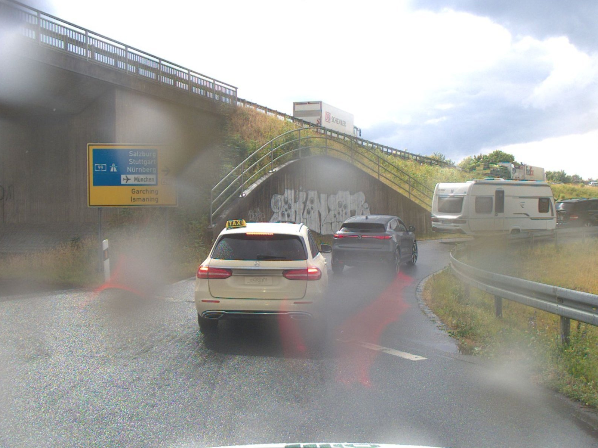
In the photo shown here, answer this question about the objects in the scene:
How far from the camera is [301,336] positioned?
7547mm

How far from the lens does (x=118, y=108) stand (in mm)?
22975

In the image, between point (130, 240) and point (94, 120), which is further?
point (94, 120)

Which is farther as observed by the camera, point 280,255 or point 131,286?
point 131,286

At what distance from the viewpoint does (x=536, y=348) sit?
6673 mm

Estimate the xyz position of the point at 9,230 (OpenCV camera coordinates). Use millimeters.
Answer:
(-11718, 230, 24443)

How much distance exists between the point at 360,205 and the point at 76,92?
13361 mm

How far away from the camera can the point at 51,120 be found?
24.0m

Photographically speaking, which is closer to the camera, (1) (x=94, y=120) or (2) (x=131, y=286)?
(2) (x=131, y=286)

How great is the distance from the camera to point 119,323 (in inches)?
353

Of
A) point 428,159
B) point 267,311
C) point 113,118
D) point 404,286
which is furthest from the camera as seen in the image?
point 428,159

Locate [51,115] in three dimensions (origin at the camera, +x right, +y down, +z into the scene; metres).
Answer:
(-9.79, -4.08, 23.89)

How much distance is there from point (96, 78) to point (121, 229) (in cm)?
523

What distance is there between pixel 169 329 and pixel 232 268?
1.06m

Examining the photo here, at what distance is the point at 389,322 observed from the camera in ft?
30.1

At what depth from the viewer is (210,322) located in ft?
24.7

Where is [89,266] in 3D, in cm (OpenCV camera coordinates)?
(-631, 123, 1816)

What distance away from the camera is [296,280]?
764 centimetres

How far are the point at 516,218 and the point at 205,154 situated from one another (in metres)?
14.0

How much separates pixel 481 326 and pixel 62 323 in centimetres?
1268

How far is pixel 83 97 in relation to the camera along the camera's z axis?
22.4m

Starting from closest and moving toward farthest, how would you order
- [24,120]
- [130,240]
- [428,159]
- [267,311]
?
[267,311]
[130,240]
[24,120]
[428,159]

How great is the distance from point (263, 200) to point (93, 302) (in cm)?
1300
